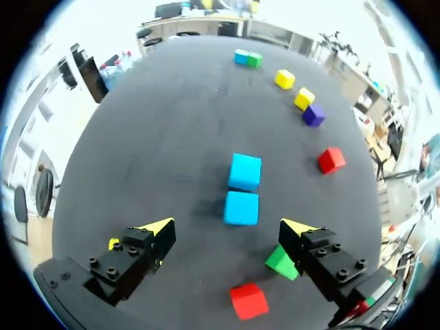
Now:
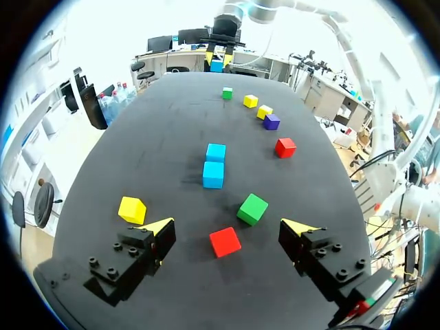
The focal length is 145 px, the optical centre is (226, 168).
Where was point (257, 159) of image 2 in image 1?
[298, 176]
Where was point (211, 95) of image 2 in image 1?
[232, 66]
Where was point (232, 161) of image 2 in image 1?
[266, 178]
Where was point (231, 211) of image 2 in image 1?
[261, 257]
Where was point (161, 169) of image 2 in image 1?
[162, 188]
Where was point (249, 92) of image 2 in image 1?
[281, 67]
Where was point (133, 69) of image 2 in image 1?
[138, 37]
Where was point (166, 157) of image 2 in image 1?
[168, 166]
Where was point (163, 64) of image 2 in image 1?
[173, 30]
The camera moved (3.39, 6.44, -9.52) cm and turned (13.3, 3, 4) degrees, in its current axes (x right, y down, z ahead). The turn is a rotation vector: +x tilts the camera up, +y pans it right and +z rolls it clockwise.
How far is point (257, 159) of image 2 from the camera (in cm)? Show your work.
Match in image 1: (298, 176)
Lens distortion: too large to triangulate
Estimated depth: about 28.0 cm
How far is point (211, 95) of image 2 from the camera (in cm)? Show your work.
Match in image 1: (232, 66)
Lens distortion: too large to triangulate
Estimated depth: about 44.8 cm
